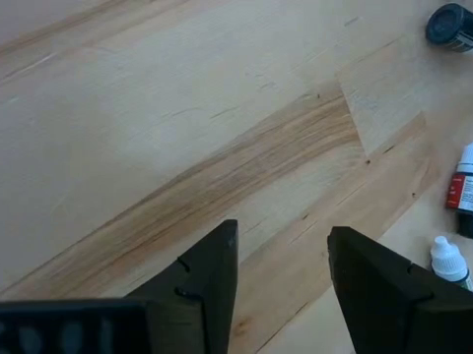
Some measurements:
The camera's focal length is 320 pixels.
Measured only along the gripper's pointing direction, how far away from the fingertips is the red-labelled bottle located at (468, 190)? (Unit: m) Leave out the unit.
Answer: 0.071
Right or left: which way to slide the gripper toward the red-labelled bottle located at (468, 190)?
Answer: right
